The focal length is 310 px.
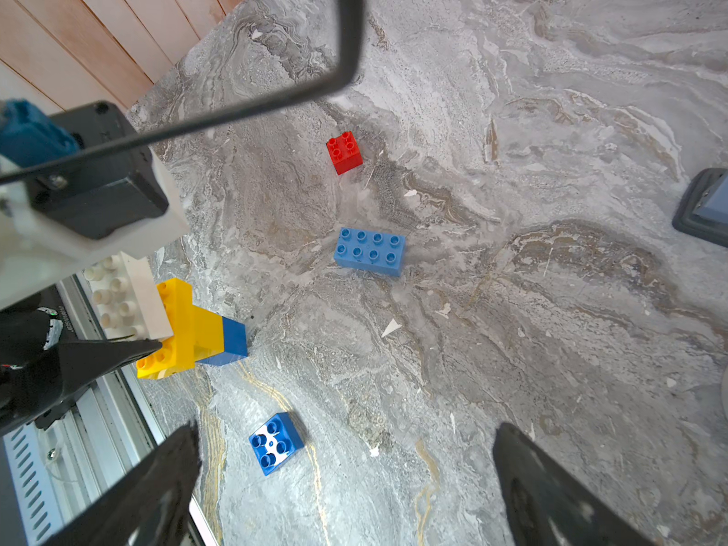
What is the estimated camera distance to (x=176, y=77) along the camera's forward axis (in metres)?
0.497

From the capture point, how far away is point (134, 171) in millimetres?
96

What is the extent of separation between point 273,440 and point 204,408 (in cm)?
8.9

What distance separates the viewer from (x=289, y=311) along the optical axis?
310 mm

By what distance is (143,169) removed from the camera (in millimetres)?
102

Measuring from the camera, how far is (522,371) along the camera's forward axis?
0.253 meters

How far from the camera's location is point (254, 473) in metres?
0.266

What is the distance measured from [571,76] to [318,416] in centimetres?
41.4

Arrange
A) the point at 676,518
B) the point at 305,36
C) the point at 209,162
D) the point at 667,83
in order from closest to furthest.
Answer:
the point at 676,518
the point at 667,83
the point at 209,162
the point at 305,36

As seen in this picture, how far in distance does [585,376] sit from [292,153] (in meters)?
0.367

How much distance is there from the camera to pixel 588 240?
0.905ft

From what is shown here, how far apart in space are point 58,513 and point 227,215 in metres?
0.327

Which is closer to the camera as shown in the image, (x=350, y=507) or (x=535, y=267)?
(x=350, y=507)

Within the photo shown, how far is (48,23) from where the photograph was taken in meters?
0.411

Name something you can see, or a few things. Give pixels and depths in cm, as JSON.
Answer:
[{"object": "long blue brick", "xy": [370, 251], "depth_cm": 29.0}]

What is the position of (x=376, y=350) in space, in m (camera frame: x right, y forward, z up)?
(0.010, 0.280, -0.066)

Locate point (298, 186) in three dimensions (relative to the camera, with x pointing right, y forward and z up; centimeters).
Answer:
(-8.0, 36.3, 9.7)

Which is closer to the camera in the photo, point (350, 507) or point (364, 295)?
point (350, 507)
